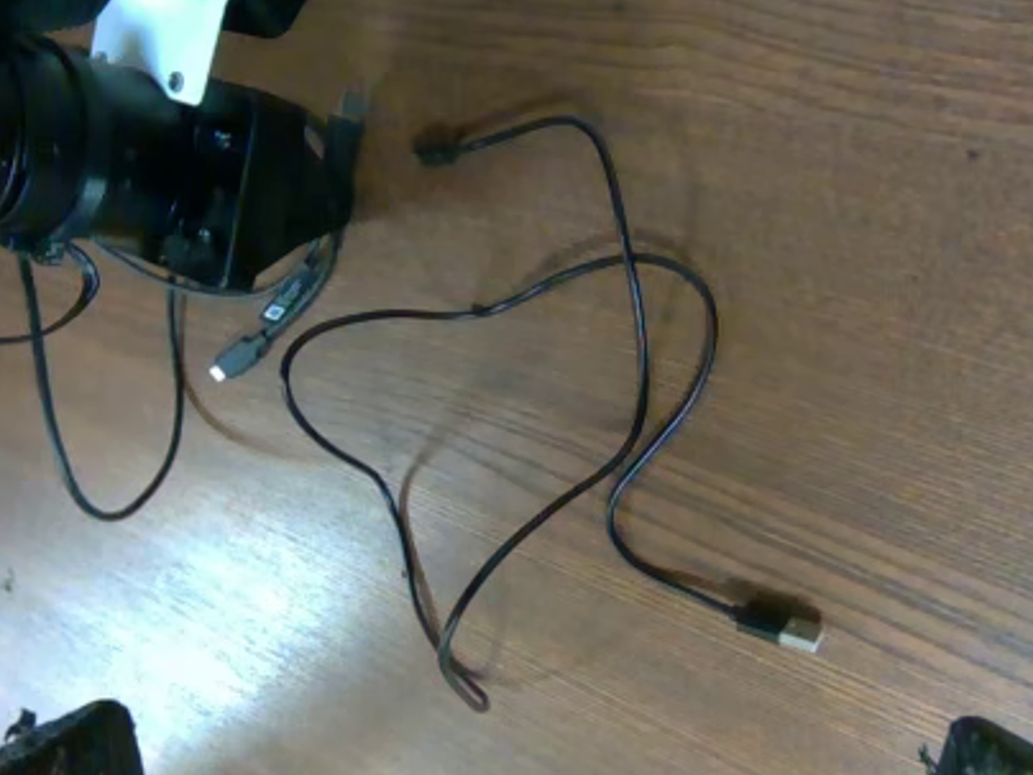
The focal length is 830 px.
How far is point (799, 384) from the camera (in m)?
0.295
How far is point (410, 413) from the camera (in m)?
0.372
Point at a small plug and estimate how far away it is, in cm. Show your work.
Location: (783, 620)
Edges: (739, 611), (821, 631)
Apparent size = √((821 - 739)² + (631 - 611)²) = 84 px
True size ≈ 3.0 cm
Distance = focal length · true size / apparent size = 830 · 3.0 / 84 = 29.6 cm
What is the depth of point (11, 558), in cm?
52.2
